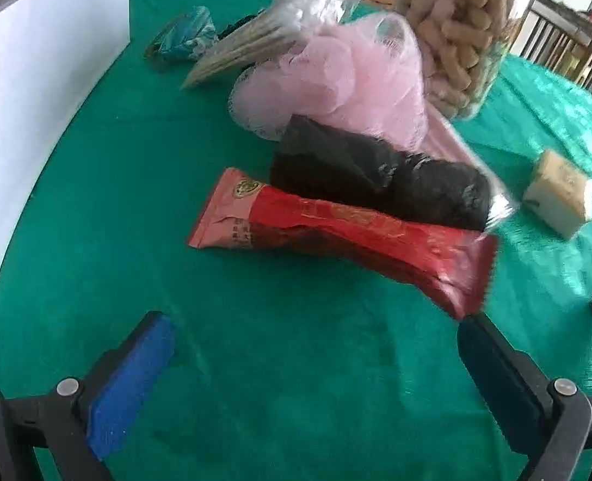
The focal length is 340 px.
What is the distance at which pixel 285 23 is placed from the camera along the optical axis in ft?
0.441

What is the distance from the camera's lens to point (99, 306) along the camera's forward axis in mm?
122

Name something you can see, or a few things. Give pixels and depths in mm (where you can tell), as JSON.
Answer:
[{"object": "white board", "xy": [0, 105]}, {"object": "red packet", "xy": [343, 236], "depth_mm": 125}, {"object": "teal packet", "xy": [185, 35], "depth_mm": 218}, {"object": "black bag roll", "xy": [381, 176], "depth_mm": 136}]

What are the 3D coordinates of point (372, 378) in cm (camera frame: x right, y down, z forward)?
(3.0, 5.6, 12.5)

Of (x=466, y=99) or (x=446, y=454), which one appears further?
(x=466, y=99)

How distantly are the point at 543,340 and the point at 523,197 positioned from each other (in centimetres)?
11.9

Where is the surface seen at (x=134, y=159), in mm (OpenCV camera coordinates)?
(-92, -44, 171)

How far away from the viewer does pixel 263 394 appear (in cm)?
11.6

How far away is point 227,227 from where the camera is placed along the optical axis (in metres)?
0.144

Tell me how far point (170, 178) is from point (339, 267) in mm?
99

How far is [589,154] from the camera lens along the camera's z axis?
30.4cm

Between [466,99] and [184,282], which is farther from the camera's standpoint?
[466,99]

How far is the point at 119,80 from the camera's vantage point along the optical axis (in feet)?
0.702

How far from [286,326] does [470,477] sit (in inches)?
4.18

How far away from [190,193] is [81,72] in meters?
0.140

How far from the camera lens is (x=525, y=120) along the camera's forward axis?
300 mm

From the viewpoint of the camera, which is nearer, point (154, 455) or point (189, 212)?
point (154, 455)

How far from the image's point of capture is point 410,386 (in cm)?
12.5
